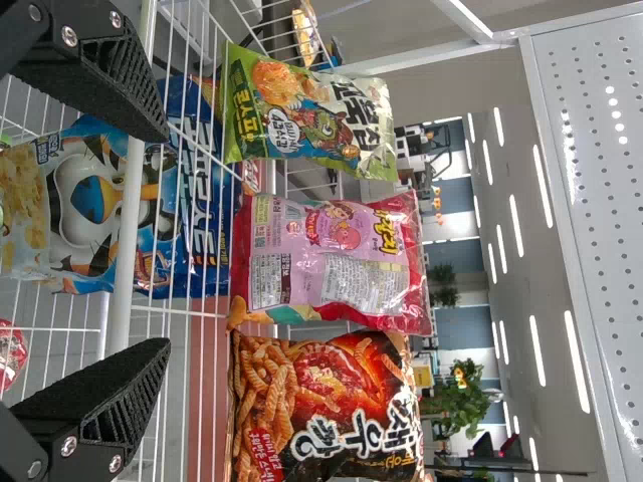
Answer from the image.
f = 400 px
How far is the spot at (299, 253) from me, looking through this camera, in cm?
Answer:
39.6 centimeters
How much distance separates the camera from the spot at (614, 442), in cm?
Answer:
36.4 centimeters
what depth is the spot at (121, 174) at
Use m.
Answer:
0.451 meters
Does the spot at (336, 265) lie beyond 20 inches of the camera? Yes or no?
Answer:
no
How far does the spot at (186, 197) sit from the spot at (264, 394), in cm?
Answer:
23.6 centimeters
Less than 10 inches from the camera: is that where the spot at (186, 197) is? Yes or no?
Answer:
no
